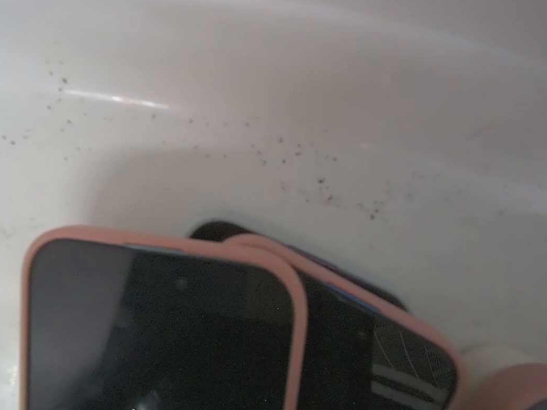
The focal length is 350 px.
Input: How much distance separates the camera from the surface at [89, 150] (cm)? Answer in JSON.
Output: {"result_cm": 9}
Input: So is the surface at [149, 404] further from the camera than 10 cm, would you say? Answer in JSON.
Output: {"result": false}
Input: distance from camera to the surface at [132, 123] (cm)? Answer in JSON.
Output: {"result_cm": 9}
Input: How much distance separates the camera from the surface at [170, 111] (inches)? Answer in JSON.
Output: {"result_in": 4}
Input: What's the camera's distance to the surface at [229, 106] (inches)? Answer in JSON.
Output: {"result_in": 4}
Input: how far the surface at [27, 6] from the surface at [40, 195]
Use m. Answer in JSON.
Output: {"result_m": 0.05}
